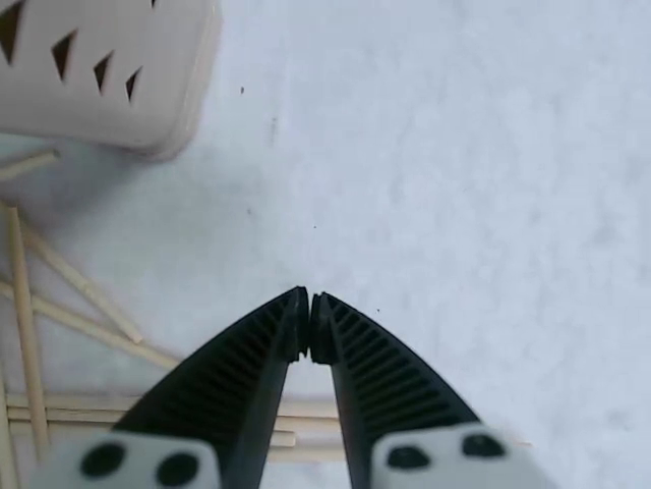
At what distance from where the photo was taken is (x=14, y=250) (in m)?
0.190

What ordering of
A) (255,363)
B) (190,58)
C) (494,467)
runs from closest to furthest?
(494,467) < (255,363) < (190,58)

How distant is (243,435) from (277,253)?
10.6 centimetres

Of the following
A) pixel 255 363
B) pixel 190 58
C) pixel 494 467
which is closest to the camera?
pixel 494 467

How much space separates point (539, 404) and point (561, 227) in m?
0.071

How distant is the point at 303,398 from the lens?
18.9 centimetres

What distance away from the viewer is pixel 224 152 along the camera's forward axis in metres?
0.179

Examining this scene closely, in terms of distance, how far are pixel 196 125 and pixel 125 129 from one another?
0.134ft

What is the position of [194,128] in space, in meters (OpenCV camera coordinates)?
(-0.055, -0.045, 0.177)

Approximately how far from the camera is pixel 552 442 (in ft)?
0.606

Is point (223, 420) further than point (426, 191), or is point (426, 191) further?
point (426, 191)

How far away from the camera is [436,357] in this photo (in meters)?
0.183

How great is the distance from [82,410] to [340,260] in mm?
128

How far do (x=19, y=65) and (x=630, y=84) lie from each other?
18.5 cm

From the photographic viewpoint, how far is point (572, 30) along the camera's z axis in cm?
16.5

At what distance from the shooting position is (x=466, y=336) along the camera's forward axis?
18.2 centimetres

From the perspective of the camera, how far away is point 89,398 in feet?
0.642

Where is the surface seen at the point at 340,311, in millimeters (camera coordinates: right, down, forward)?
(1, 18, 124)

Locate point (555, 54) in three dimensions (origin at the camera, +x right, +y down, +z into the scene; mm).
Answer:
(79, -69, 166)

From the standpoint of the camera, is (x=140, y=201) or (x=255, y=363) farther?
(x=140, y=201)

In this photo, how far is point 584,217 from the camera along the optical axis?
173 millimetres

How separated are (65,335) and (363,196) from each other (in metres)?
0.137

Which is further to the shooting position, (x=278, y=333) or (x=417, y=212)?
(x=417, y=212)
